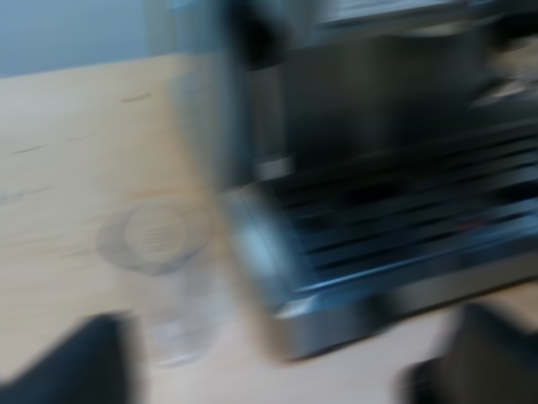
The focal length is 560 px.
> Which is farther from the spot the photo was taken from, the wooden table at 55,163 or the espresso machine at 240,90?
wooden table
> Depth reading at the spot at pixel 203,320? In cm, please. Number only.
37.2
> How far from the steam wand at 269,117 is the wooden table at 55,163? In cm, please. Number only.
25.5
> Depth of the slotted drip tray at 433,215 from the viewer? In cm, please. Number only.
41.3
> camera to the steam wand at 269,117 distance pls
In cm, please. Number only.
37.4
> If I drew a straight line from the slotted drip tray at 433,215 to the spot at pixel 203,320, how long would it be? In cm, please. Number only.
18.4
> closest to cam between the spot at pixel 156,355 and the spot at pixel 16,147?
spot at pixel 156,355
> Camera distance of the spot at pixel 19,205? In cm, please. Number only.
48.9
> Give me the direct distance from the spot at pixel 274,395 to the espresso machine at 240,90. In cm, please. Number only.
20.3
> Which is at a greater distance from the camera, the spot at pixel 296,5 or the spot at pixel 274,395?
spot at pixel 274,395
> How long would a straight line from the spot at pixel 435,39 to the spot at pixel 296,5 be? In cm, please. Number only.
21.1
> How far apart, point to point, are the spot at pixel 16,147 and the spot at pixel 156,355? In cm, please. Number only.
28.5
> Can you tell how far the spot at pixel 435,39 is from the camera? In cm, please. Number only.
41.0
